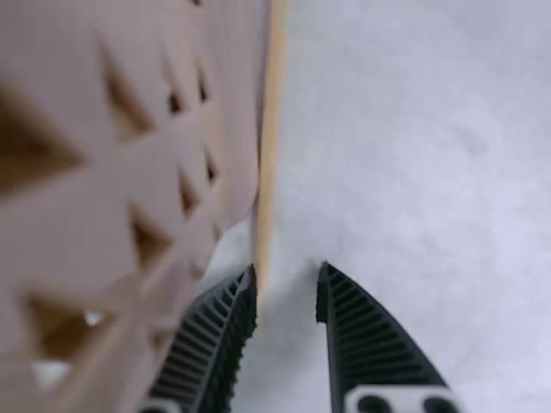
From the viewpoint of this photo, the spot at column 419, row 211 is 0.117 metres away.
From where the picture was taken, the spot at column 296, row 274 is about 0.128 metres away.
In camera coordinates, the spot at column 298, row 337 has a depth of 0.136 metres.
